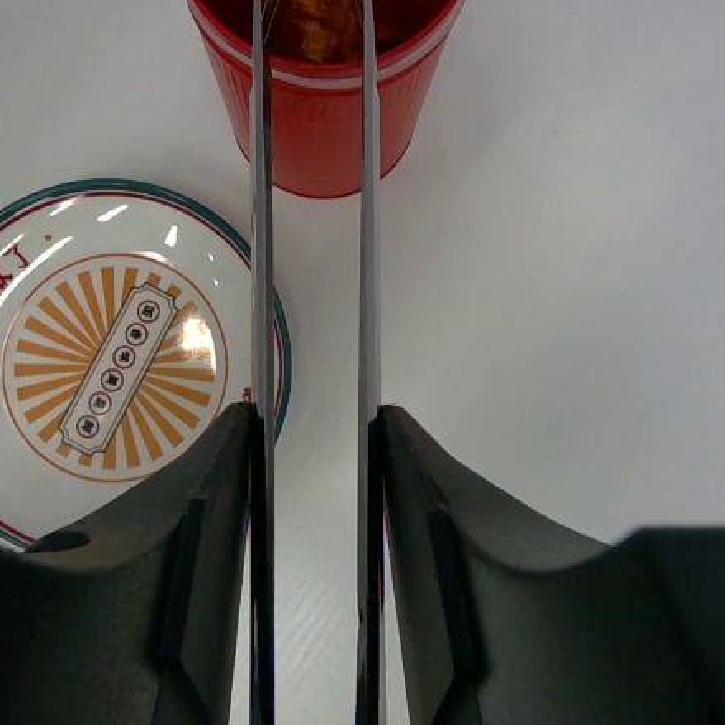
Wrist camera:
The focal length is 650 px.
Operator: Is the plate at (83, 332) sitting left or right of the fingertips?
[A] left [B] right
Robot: A
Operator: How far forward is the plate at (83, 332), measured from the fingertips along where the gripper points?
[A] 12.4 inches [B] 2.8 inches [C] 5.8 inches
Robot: C
